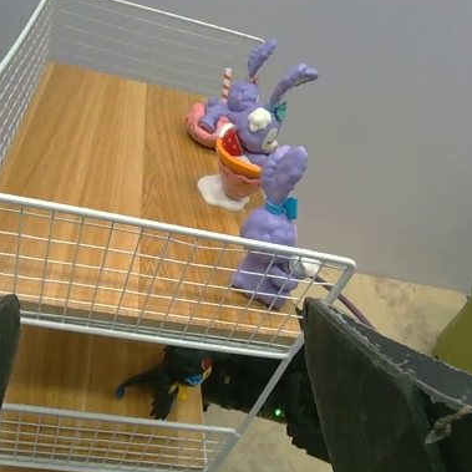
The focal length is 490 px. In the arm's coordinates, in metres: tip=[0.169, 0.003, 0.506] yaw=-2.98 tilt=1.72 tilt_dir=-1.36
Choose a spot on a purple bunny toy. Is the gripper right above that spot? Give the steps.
Purple bunny toy: at (279, 171)
Where the gripper would land: (110, 441)
Gap right in the picture ≈ 0.061 m
Gap up in the picture ≈ 0.113 m
Picture right, in the arm's axes = (cos(yaw), sin(yaw)) = (cos(-2.98), sin(-2.98)) = (-0.987, -0.161)
Picture up, in the arm's axes = (-sin(yaw), cos(yaw)) = (0.161, -0.987)
Move = gap right * picture right + gap up * picture up = 0.061 * (-0.987, -0.161) + 0.113 * (0.161, -0.987) = (-0.042, -0.121) m
Target = tip + move = (0.169, 0.003) + (-0.042, -0.121) = (0.127, -0.118) m
Length of the move = sqrt((-0.042)^2 + (-0.121)^2) = 0.128 m
Lined up (within 0.02 m)? 0.128 >= 0.02, so no
